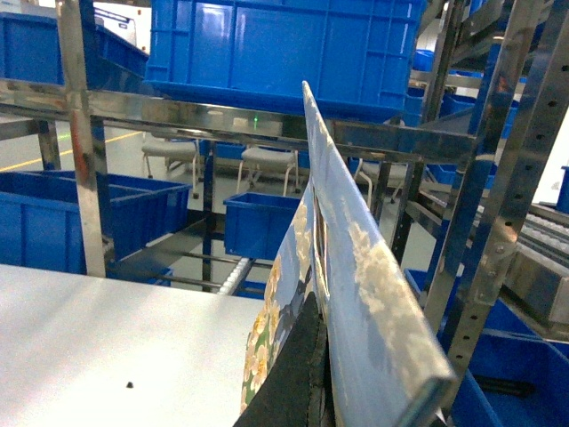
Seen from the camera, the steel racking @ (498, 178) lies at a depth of 0.595 m.
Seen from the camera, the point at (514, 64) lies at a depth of 0.502 m.
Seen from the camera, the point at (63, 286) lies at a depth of 0.655 m.
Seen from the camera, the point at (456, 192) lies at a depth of 0.584 m.
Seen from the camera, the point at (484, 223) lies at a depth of 0.630 m.
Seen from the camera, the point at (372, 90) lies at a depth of 0.534 m.
